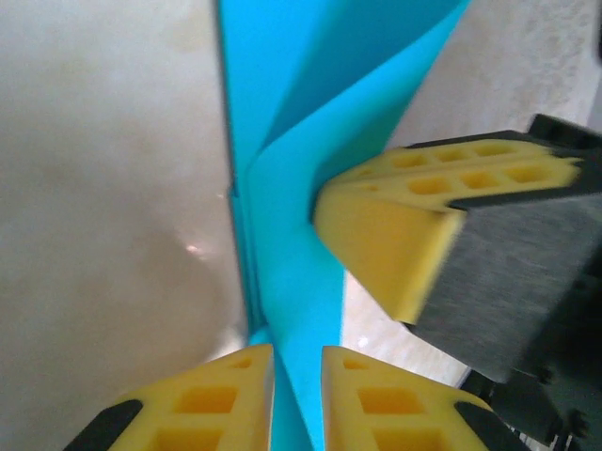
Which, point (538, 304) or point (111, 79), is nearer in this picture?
point (111, 79)

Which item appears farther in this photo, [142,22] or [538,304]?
[538,304]

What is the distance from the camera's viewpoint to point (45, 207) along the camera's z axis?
0.060 metres

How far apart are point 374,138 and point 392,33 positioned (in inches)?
1.19

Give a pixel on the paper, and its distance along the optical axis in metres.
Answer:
(292, 188), 0.099 metres

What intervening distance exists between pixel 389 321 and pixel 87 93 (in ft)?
0.504

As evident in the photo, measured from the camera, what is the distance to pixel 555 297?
8.6 cm

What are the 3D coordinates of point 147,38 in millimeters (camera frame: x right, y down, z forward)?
(-26, -34, 65)

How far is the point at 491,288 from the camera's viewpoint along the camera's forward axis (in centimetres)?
8.6

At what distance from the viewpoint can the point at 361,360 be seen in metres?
0.082

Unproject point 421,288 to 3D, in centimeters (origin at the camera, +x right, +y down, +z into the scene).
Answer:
(3.0, 1.4, 8.8)

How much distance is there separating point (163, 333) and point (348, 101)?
76mm

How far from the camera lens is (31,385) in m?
0.066

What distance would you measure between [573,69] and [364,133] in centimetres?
31.5

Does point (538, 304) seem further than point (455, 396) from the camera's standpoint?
Yes

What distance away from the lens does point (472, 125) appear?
183 millimetres

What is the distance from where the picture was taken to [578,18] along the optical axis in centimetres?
27.5

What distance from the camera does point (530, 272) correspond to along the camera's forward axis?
84 mm
